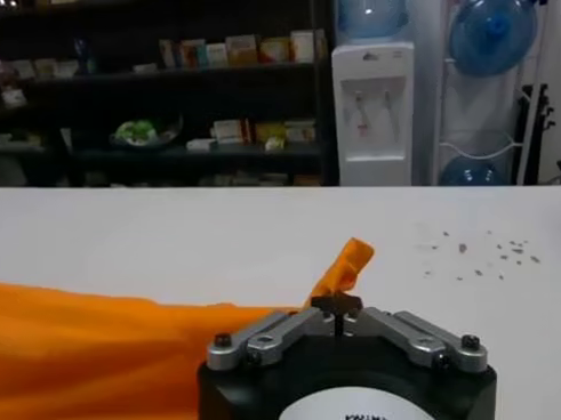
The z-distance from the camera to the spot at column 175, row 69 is 1.84 metres.
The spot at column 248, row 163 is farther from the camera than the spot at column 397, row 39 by 0.63 metres.
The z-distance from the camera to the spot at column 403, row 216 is 0.46 metres.
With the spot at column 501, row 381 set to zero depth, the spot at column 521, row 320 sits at 0.04 metres.
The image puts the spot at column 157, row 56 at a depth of 1.99 metres.
